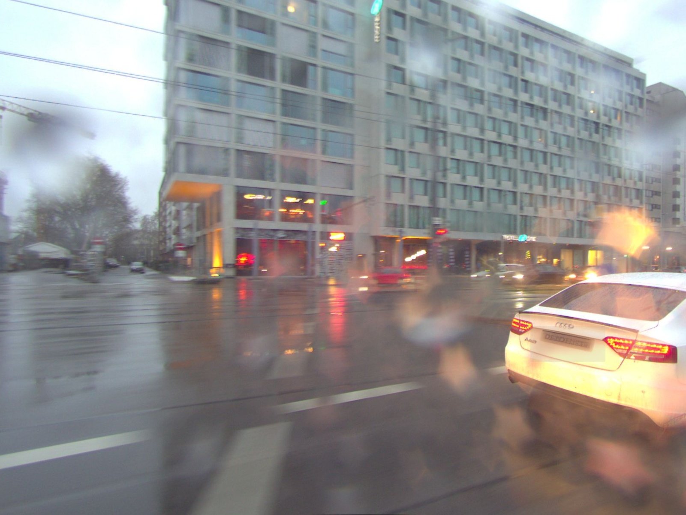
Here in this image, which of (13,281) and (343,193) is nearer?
(13,281)

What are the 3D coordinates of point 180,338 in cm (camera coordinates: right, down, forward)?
(-1263, 609, 3367)

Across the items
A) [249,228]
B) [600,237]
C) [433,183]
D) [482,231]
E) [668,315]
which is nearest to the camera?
[668,315]

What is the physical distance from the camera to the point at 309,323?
9.50 m

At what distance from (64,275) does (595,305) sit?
115 feet

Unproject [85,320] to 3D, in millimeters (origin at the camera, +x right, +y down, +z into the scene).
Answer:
(-18202, 4301, 30984)

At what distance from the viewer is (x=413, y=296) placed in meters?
15.2

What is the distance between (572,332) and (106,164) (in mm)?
34570

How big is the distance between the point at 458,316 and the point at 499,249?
35.0m

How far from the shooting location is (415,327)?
49.2ft

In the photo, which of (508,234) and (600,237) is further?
(508,234)

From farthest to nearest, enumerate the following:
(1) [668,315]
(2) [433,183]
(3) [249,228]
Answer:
(3) [249,228], (2) [433,183], (1) [668,315]

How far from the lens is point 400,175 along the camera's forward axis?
45.1 meters

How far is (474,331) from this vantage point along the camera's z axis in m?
3.83

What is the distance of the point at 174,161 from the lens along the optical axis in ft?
124

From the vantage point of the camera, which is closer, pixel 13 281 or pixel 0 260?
pixel 13 281

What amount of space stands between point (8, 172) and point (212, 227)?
1711 centimetres

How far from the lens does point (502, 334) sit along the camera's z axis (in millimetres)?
3580

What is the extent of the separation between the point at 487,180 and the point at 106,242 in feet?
132

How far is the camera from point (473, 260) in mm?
51857

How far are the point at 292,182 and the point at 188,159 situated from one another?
10.8 m

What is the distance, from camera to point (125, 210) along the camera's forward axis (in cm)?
3239

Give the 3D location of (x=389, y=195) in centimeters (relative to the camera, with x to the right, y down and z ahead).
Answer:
(502, -630, 4438)
